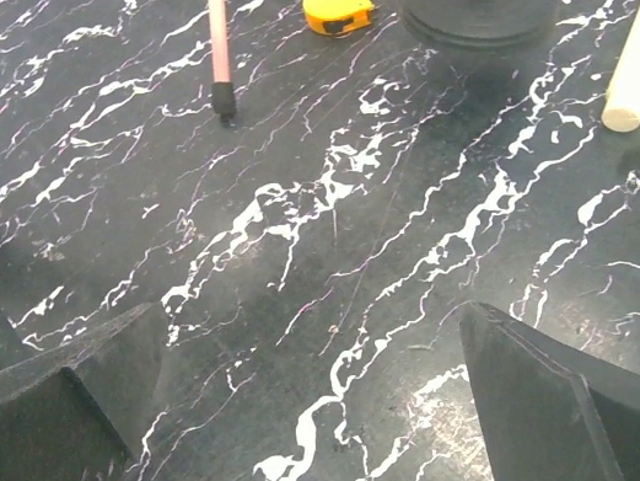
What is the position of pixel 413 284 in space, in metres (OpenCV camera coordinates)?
(0.062, 0.029, 0.352)

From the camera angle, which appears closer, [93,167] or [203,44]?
[93,167]

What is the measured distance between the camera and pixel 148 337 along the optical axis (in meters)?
0.13

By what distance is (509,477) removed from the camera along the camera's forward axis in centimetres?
11.3

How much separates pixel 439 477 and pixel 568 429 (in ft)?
0.76

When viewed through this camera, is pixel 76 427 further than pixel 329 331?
No

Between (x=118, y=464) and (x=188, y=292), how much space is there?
0.897 feet

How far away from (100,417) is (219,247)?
0.29 metres

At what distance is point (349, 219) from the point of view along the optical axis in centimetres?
38.6

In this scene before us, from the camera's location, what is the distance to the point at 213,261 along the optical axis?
390 millimetres

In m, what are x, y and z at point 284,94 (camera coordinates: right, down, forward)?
(-0.031, -0.126, 0.461)

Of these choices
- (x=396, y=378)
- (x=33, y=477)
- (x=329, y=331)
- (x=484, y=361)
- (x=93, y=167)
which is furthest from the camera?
(x=93, y=167)

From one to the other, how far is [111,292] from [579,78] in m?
0.39

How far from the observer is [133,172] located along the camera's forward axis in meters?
0.45

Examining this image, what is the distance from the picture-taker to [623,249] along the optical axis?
1.106ft

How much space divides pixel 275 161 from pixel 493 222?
17.3cm

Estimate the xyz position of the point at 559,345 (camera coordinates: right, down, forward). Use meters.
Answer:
(0.048, 0.021, 0.105)

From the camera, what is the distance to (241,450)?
32.0cm

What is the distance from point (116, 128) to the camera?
1.568ft

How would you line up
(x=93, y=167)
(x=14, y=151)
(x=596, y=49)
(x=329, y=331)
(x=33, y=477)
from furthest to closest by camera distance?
(x=14, y=151)
(x=93, y=167)
(x=596, y=49)
(x=329, y=331)
(x=33, y=477)

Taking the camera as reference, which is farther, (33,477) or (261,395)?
(261,395)

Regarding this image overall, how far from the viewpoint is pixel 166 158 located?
449mm

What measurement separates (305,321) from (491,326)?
0.784ft
